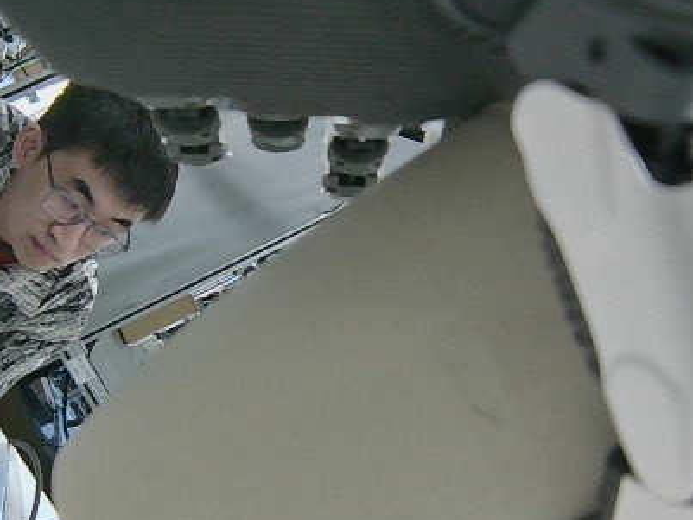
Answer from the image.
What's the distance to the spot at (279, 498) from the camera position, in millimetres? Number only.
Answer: 110
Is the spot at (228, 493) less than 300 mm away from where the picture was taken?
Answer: yes
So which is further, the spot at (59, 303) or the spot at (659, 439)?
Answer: spot at (59, 303)
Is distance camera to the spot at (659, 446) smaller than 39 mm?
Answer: no
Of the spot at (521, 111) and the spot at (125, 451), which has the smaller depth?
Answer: spot at (521, 111)
